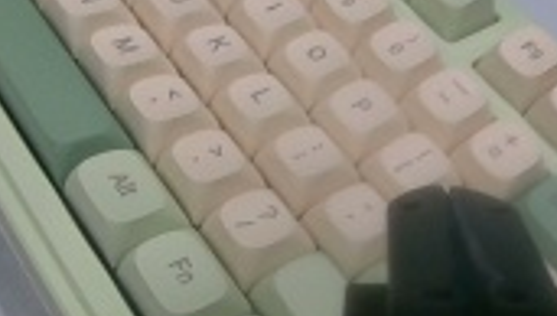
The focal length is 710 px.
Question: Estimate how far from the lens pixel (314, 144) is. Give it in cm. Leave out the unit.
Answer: 15.8

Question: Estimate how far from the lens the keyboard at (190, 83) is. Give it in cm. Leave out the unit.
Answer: 17.7

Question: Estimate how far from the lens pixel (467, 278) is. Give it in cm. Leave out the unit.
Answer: 8.1

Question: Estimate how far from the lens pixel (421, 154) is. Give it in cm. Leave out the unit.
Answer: 15.8

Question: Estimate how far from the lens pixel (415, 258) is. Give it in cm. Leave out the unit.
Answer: 8.5

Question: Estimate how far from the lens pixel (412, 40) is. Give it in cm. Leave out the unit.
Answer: 17.6

